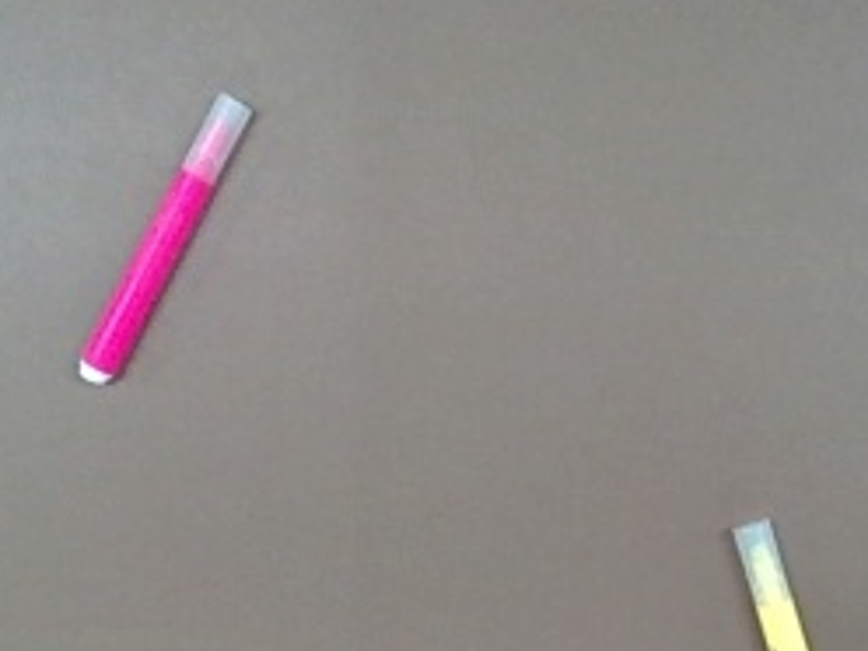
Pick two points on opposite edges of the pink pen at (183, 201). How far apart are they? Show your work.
Physical size ≈ 13.3 cm
Opposite edges: (91, 382), (236, 99)
Apparent size = √((236 − 91)² + (382 − 99)²) = 318 px
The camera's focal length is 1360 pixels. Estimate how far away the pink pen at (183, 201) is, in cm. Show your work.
Depth = focal length × physical size ÷ apparent size = 1360 × 13.3 ÷ 318 = 56.9 cm
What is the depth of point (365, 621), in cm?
59.3
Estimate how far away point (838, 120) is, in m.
0.552
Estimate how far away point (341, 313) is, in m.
0.576
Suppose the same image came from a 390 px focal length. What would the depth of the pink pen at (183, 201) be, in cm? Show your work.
Depth = focal length × physical size ÷ apparent size = 390 × 13.3 ÷ 318 = 16.3 cm
